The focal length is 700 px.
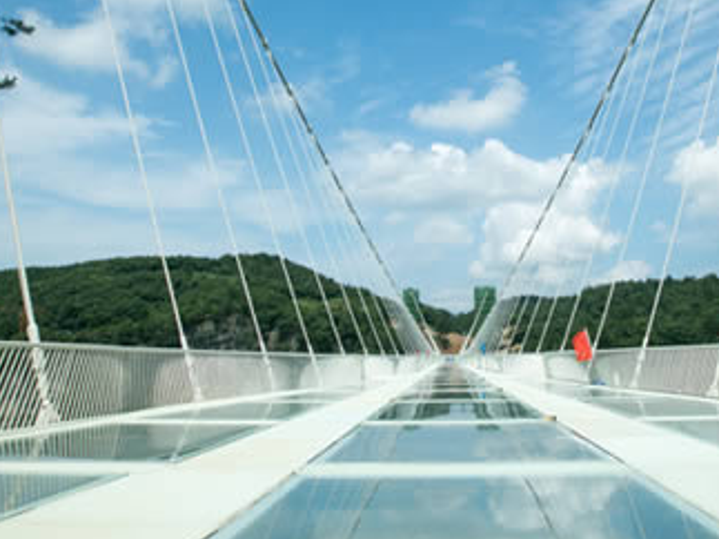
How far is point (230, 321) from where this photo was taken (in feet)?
150

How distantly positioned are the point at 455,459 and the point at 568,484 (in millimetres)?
802

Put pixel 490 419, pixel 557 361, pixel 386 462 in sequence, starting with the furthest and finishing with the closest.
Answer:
pixel 557 361
pixel 490 419
pixel 386 462

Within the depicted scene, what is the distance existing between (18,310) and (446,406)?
13351 millimetres

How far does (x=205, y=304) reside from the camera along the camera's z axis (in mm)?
45855

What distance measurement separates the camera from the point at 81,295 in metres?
33.7

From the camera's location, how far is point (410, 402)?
27.6ft

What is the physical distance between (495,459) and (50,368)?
13.2ft

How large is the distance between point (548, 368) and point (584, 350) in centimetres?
492

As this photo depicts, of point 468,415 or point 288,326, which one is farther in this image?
point 288,326

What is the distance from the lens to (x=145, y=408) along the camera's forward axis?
25.6 feet

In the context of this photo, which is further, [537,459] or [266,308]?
[266,308]

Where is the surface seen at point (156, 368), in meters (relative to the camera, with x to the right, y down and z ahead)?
(-2.20, 1.07, 8.17)

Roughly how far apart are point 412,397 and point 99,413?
4126 millimetres

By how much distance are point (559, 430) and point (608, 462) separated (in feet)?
4.53

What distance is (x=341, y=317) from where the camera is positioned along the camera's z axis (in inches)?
2097

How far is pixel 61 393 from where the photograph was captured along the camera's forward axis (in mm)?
6150

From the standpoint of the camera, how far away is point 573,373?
16.2m

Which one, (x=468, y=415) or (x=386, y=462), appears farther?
(x=468, y=415)

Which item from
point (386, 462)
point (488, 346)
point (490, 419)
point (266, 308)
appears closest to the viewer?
point (386, 462)

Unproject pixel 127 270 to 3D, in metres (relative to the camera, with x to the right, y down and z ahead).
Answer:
(-13.76, -0.08, 44.25)

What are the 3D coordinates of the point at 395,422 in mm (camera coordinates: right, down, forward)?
(308, 1206, 5698)

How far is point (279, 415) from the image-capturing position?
6.66 m
